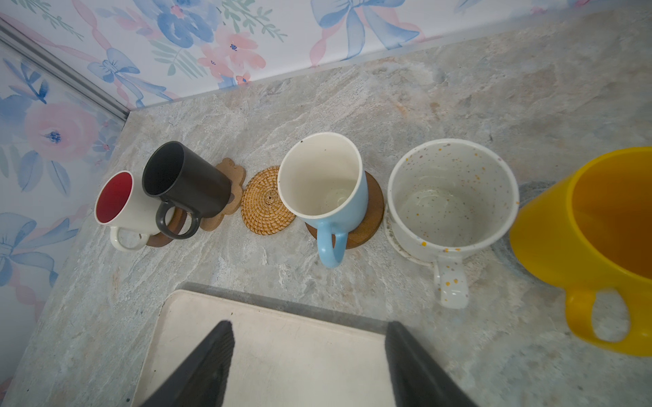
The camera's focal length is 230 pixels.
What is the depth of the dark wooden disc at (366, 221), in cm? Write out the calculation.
Actual span: about 8.0 cm
Edges: (360, 245), (377, 182)
Span in the image = sqrt((377 - 360)^2 + (245 - 182)^2) = 65 px
Depth = focal length * actual span / span in the image = 230 * 8.0 / 65 = 28.3 cm
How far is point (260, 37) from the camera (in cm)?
42.0
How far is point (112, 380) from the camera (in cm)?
35.7
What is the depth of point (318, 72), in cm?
41.9
